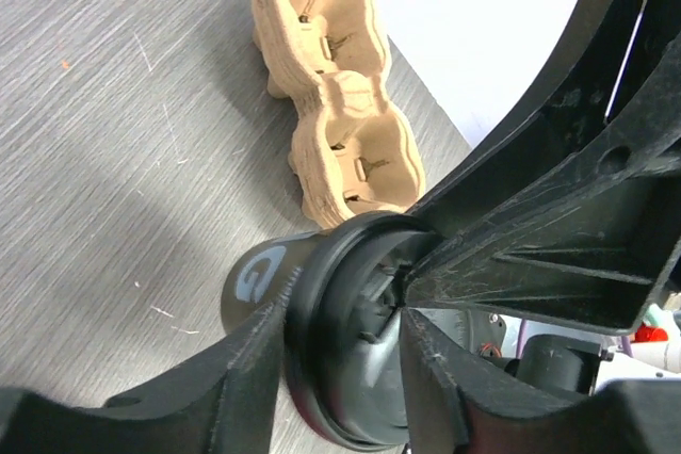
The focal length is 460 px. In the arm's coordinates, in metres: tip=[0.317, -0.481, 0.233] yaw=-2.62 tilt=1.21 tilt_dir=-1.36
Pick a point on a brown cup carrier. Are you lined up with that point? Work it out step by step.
Brown cup carrier: pixel (320, 39)
Spot straight below the gripper: (339, 313)
Offset right in the picture ≈ 0.106 m, ignoring height (the point only appears left of the landing spot because of the viewpoint)
Offset up in the picture ≈ 0.255 m
Picture right, in the arm's axes = (cos(yaw), sin(yaw)) = (cos(-2.62), sin(-2.62)) = (-0.867, -0.498)
Picture up, in the arm's axes = (-sin(yaw), cos(yaw)) = (0.498, -0.867)
Move = offset right × picture right + offset up × picture up = 0.106 × (-0.867, -0.498) + 0.255 × (0.498, -0.867) = (0.035, -0.274) m
Target = tip + move = (0.317, -0.481) + (0.035, -0.274) = (0.352, -0.755) m
Length of the move = √(0.035² + (-0.274)²) = 0.276 m
Lined up (within 0.02 m)? 0.276 ≥ 0.02, so no
